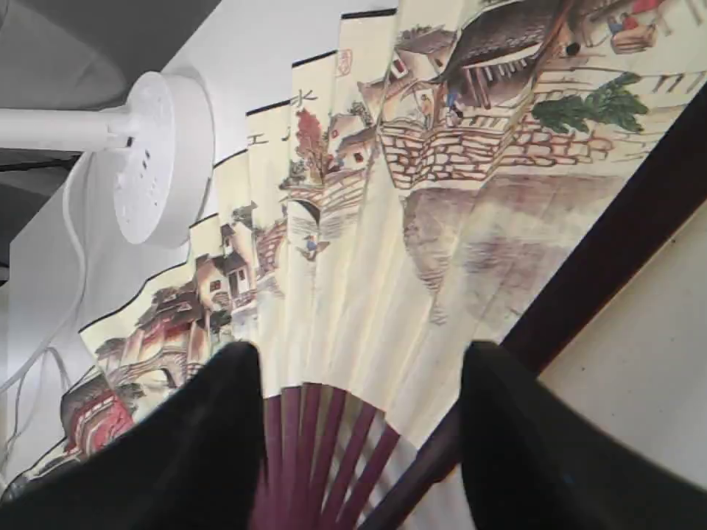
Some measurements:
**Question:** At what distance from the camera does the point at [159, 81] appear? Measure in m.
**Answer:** ~0.528 m

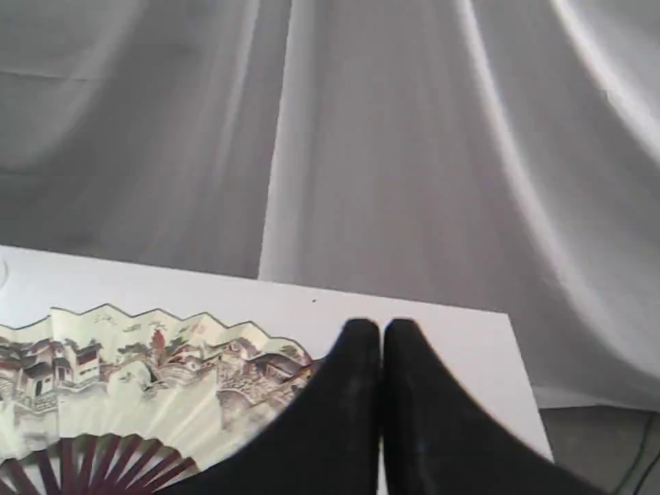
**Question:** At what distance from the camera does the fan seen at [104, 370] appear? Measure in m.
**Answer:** ~0.657 m

